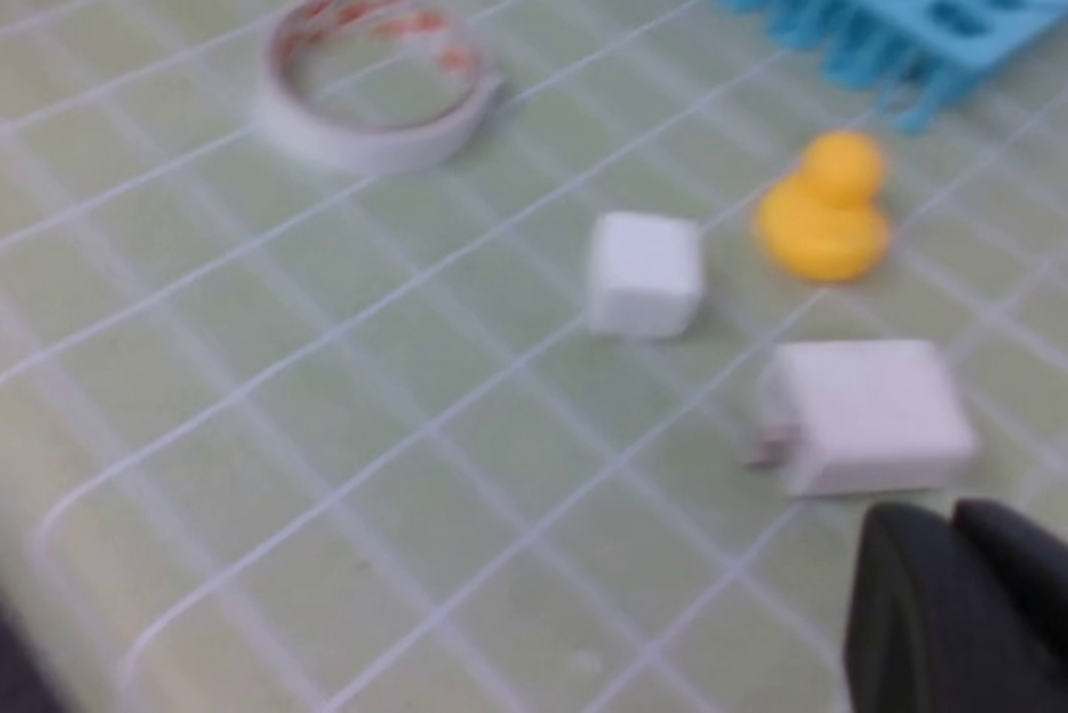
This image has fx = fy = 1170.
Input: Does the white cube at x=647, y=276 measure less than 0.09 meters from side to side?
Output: Yep
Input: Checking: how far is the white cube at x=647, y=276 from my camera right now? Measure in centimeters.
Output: 40.6 centimeters
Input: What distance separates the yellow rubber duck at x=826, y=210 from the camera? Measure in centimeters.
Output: 44.6 centimeters
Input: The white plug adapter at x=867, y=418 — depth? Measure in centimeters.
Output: 37.8 centimeters
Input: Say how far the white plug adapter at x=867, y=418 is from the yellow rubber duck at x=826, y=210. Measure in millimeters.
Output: 98 millimeters
